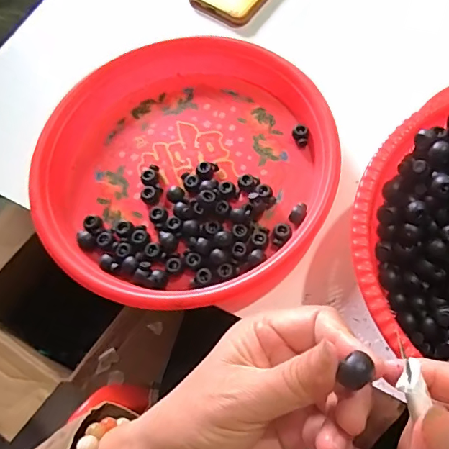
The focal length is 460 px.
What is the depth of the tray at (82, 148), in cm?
39.5
